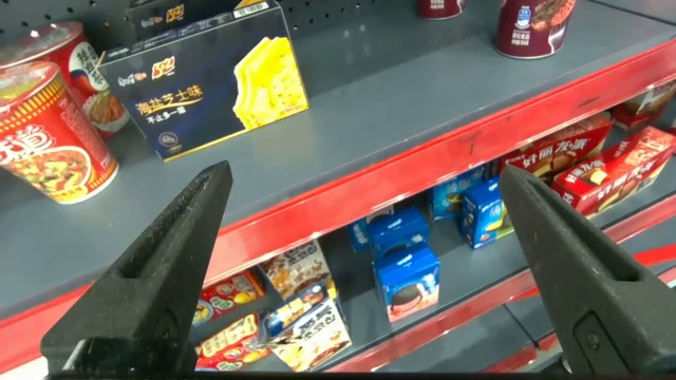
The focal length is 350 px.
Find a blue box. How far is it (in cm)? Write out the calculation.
Location: (201, 90)
Edge pixels: (128, 109), (293, 49)
Size in the image = √((293 - 128)² + (109 - 49)²) = 176 px
True size ≈ 15.5 cm
Depth = focal length × true size / size in the image = 350 × 15.5 / 176 = 30.8 cm
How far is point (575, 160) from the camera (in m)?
0.715
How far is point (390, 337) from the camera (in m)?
0.602
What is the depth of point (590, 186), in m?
0.592
